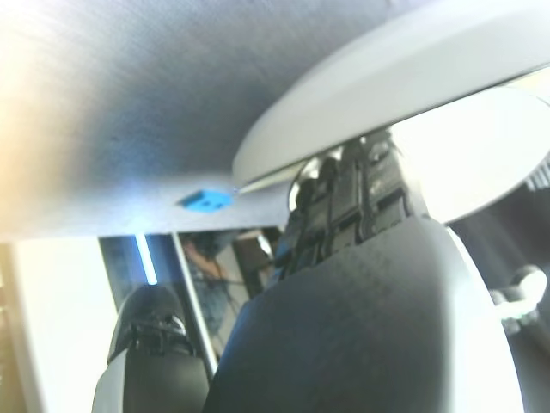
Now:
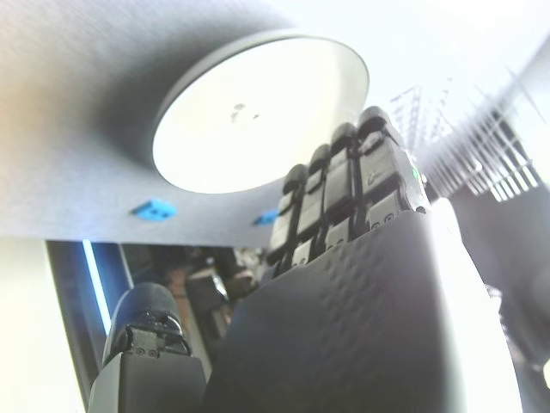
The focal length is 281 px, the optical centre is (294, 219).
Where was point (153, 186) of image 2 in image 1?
[205, 175]
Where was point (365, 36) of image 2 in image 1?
out of view
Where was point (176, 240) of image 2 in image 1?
[229, 224]
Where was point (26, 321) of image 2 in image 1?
[78, 302]
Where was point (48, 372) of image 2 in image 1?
[102, 356]
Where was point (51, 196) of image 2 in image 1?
[74, 196]
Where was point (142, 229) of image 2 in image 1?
[192, 218]
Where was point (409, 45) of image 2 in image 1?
out of view
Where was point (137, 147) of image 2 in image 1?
[184, 128]
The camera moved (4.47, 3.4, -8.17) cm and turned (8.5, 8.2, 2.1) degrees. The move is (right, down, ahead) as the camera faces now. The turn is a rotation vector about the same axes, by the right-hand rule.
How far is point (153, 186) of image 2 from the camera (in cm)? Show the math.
Same point in image 1: (205, 175)
Lens distortion: small
Corrected for the turn = (205, 175) rotated by (-8.5, -8.2, -2.1) degrees = (159, 220)
Parallax in y = 220 - 186 = 34 px
Pixels from centre = 220 - 219 = 1 px
Depth = (focal length * move down - pixels from centre * move ahead) / parallax = (281 * 3.4 - 1 * (-8.17)) / 34 = (955.4 - (-8.17)) / 34 = 963.57 / 34 = 28.3 cm
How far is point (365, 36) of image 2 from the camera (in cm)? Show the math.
Same point in image 1: out of view, so can't triangulate
Depth by eye: about 21.8 cm
